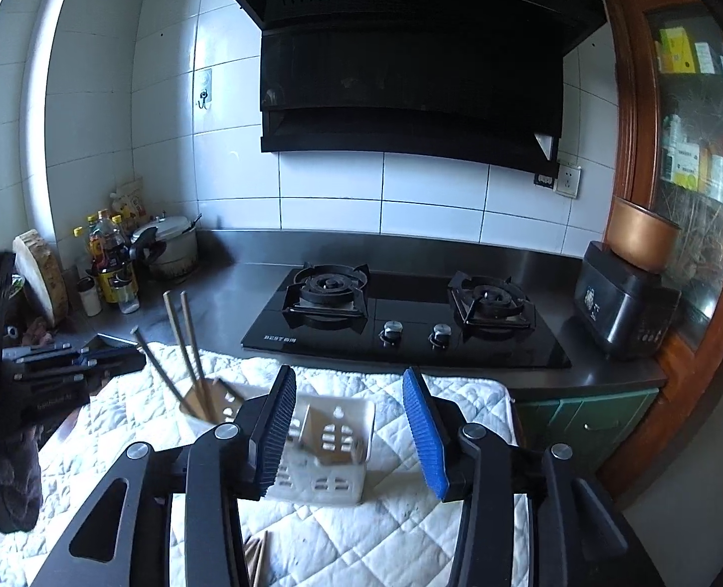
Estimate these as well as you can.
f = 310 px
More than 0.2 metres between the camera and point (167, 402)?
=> Yes
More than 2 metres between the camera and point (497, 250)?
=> No
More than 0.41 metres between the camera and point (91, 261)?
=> Yes
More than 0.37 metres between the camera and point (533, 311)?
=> Yes
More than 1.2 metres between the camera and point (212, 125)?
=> No
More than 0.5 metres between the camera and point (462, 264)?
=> Yes
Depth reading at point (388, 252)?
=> 0.970 metres
